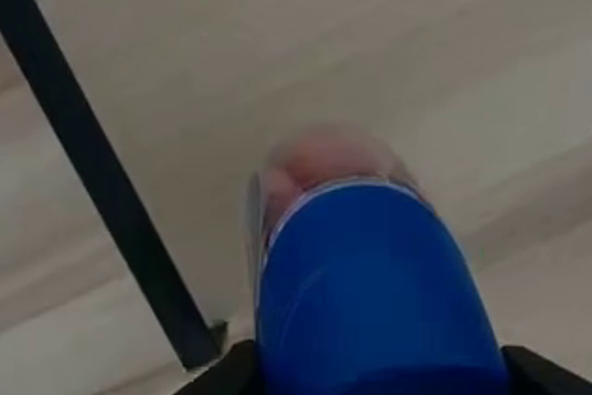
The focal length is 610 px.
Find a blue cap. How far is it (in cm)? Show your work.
Position in the image: (386, 373)
Edge pixels: (267, 385), (503, 363)
Size in pixels = sqrt((503 - 267)^2 + (385 - 363)^2) = 237 px
Real size: about 3.7 cm
Distance from the camera = focal length * real size / size in pixels = 610 * 3.7 / 237 = 9.5 cm
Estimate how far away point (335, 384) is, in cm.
8.8
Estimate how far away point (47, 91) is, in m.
0.152
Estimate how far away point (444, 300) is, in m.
0.099
